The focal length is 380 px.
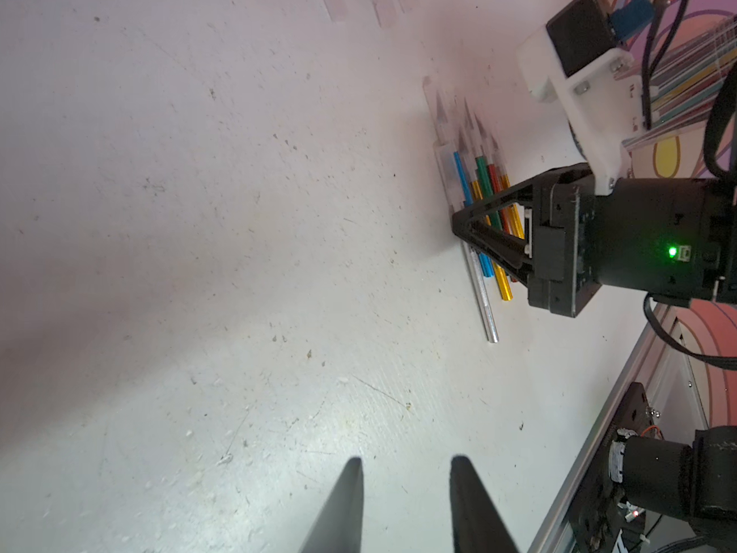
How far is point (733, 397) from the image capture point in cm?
53.1

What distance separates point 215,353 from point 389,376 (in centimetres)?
9.9

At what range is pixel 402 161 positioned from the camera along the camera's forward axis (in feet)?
0.827

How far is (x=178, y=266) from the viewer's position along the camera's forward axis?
0.563ft

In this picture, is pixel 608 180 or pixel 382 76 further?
pixel 382 76

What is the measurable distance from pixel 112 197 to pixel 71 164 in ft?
0.053

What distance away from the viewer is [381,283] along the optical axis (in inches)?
9.14

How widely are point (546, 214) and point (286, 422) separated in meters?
0.174

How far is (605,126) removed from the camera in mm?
185

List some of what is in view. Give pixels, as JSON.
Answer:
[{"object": "knives", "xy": [485, 189]}]

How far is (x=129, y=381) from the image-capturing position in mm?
159

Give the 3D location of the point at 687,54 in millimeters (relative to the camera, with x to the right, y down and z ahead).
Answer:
(293, -191, 314)

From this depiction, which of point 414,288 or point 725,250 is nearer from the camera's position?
point 725,250

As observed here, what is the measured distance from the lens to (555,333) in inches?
13.37

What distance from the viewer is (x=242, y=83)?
19.5cm

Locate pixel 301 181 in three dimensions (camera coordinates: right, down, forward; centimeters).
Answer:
(-3.5, -4.8, 20.8)

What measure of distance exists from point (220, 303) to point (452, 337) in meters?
0.153

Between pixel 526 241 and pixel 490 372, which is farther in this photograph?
pixel 490 372
